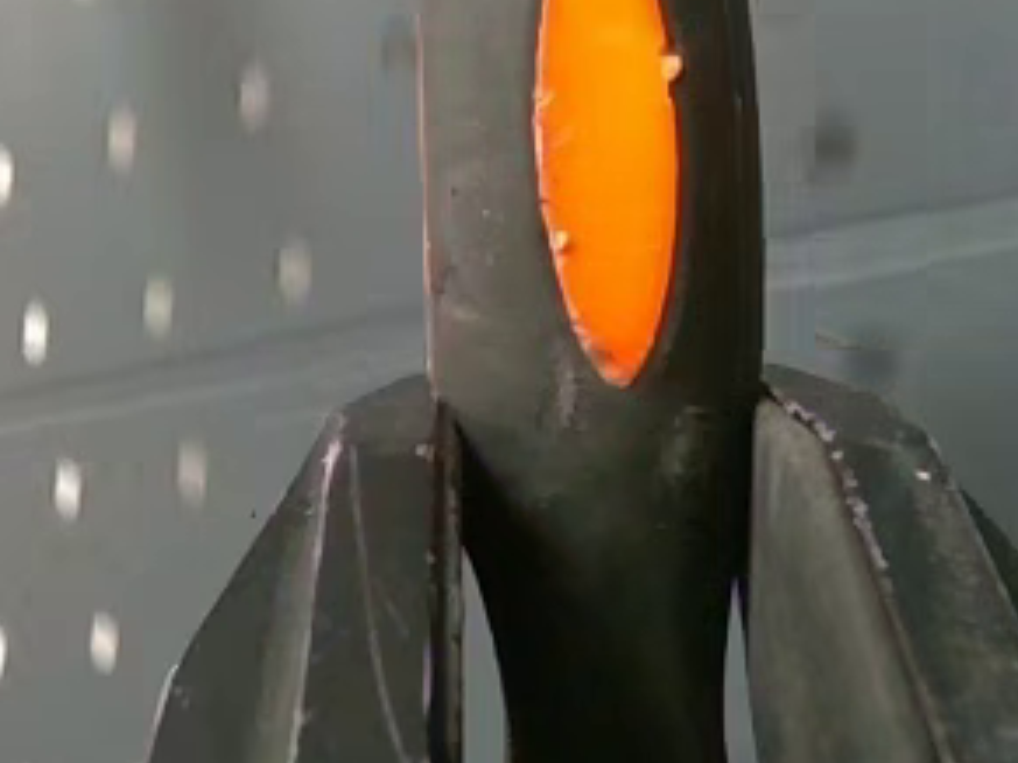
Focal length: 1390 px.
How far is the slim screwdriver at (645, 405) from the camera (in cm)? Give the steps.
Real span ≈ 2.0 cm
Opposite edges: (450, 411), (758, 402)
Span in the image = √((758 - 450)² + (411 - 402)²) = 308 px
Depth = focal length · real span / span in the image = 1390 · 2.0 / 308 = 9.0 cm
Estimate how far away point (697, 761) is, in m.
0.091
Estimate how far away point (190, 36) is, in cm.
19.2
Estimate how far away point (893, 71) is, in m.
0.156
